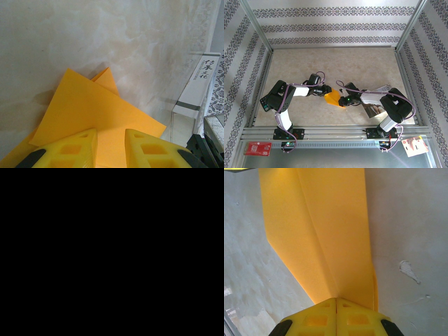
Q1. How much should the end effector move right or left, up or down, and forward or back to get to the paper at x=325, y=237? Report lengths in millimetres. Roughly is fine.
A1. Left by 7 mm / up by 42 mm / forward by 19 mm.

